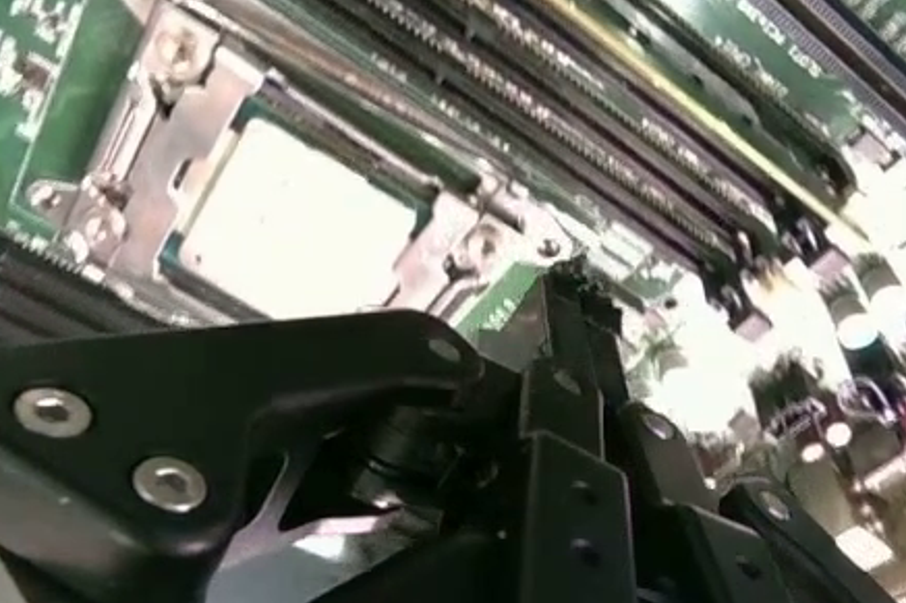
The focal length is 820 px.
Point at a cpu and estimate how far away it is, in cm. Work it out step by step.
Location: (301, 218)
Endpoints: (212, 184), (388, 289)
Size in pixels = sqrt((388 - 212)^2 + (289 - 184)^2) = 205 px
Physical size: about 4.2 cm
Depth = focal length * physical size / size in pixels = 820 * 4.2 / 205 = 16.8 cm
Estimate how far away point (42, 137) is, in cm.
16.9
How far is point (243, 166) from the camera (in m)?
0.163
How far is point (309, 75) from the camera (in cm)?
15.5
